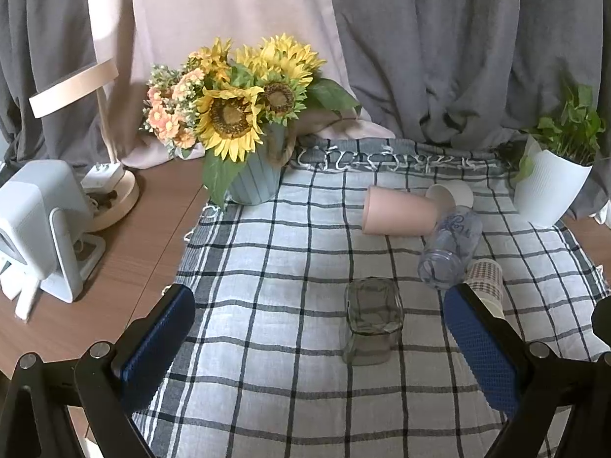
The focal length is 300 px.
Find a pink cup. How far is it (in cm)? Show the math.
Location: (398, 211)
Endpoints: (398, 235), (402, 191)
Apparent span = √((402 − 398)² + (235 − 191)²) = 44 px
Physical span ≈ 6.6 cm
Distance = focal length × physical span / apparent span = 300 × 6.6 / 44 = 45.0 cm
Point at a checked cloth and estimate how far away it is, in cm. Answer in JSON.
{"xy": [283, 387], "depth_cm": 28.1}
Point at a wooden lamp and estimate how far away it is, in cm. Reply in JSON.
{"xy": [77, 89], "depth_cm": 33.2}
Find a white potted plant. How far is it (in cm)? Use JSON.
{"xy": [555, 170], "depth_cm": 38.7}
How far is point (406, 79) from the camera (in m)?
0.50
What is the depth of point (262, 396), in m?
0.27
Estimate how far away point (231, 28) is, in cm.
46.6
